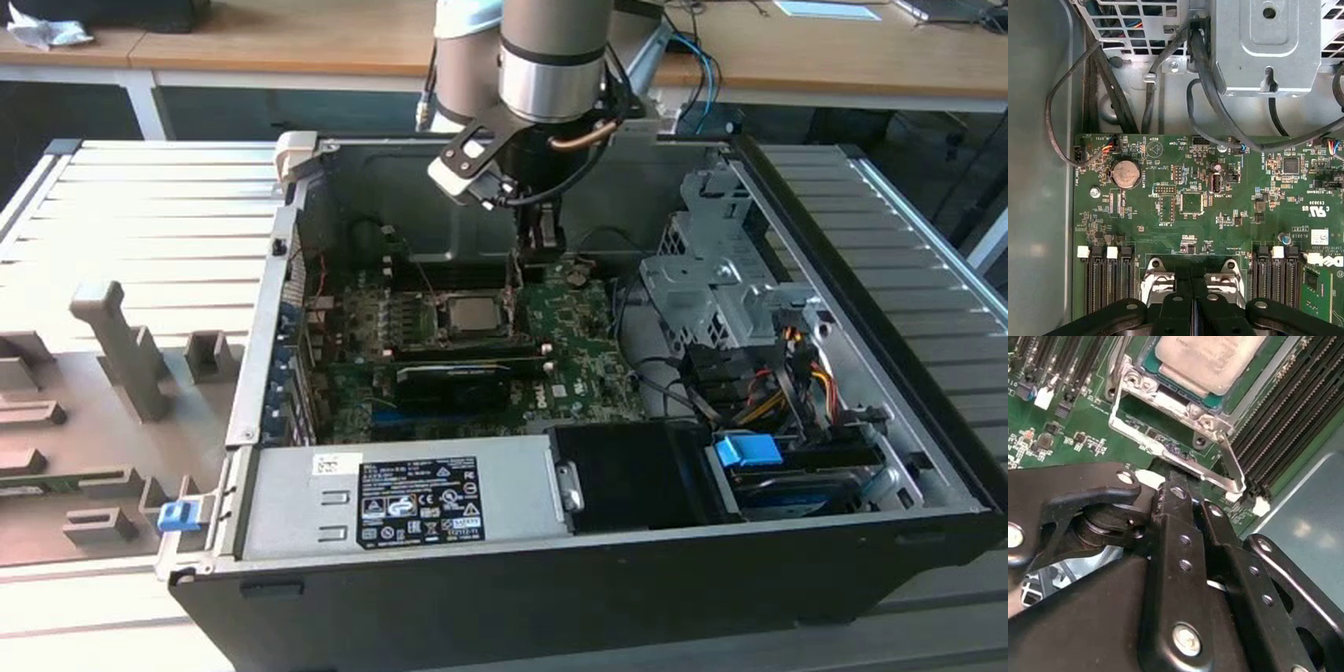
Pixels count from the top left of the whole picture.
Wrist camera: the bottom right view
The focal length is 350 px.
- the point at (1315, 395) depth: 19 cm
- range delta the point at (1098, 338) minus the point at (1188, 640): 10 cm
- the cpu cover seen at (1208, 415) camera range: 19 cm
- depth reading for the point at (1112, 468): 11 cm
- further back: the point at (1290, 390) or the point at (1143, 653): the point at (1290, 390)
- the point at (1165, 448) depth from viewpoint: 16 cm
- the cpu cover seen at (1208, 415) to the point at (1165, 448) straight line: 4 cm
